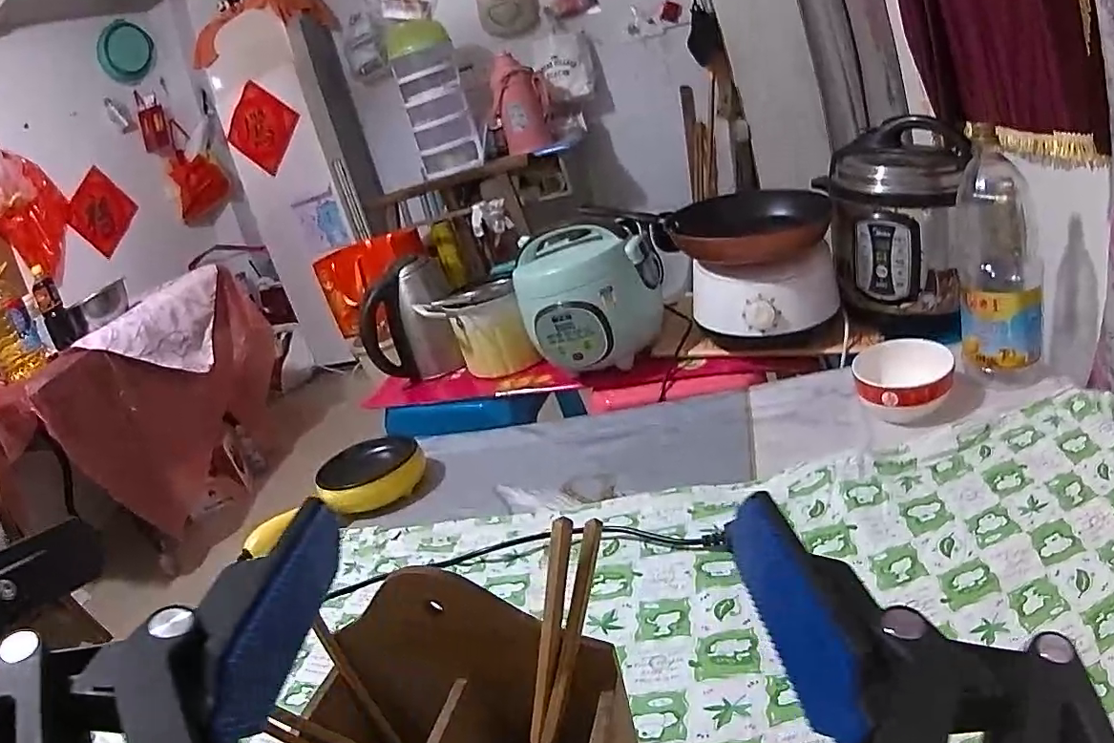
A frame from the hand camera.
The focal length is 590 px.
Is the rice cooker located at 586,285 a place that the slatted wooden holder located at 443,655 reaches by moving closer to the camera or farther from the camera?
(A) closer
(B) farther
B
Is the rice cooker thinner than 3 inches across?
(A) No
(B) Yes
A
From the rice cooker, which vertical direction in the image leads to the slatted wooden holder located at 443,655? Pick up or down.
(A) down
(B) up
A
